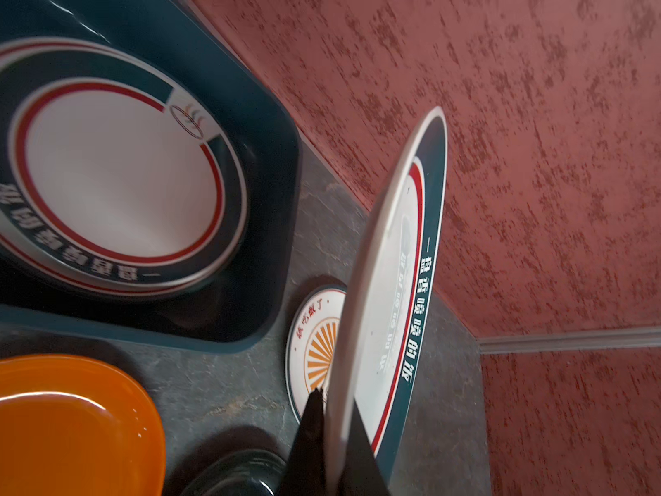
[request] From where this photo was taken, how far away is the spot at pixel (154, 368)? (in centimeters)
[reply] roughly 22.3 centimeters
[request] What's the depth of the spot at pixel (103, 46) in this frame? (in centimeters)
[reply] roughly 22.3 centimeters
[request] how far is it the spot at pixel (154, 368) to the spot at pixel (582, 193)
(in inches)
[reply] roughly 23.6 inches
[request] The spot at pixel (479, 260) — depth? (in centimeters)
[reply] roughly 60.9 centimeters
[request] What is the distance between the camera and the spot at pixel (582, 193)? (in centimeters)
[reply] roughly 43.4 centimeters
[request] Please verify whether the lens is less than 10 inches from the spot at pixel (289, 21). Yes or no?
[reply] no
